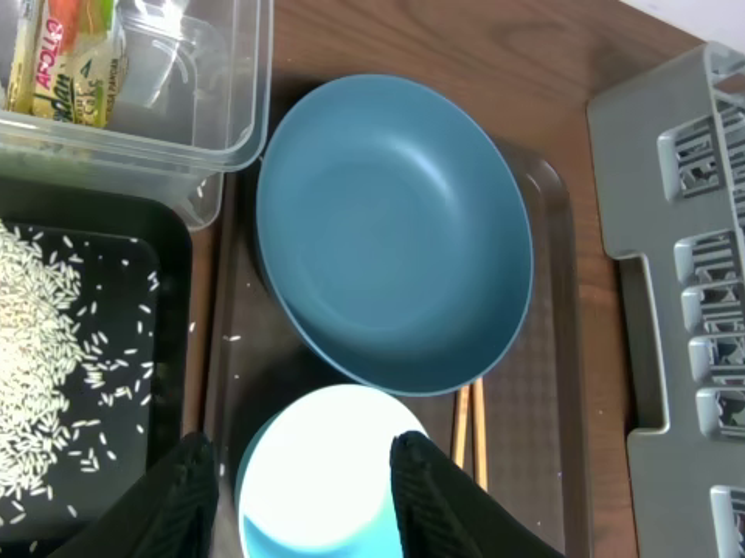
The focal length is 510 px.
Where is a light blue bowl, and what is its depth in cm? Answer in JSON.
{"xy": [391, 216], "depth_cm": 36.1}
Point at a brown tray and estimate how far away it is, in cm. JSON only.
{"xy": [267, 371], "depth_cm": 30.5}
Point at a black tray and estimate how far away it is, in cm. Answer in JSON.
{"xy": [101, 219], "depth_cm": 26.7}
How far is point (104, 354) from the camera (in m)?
0.269
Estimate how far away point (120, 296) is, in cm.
27.8
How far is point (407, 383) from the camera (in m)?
0.301
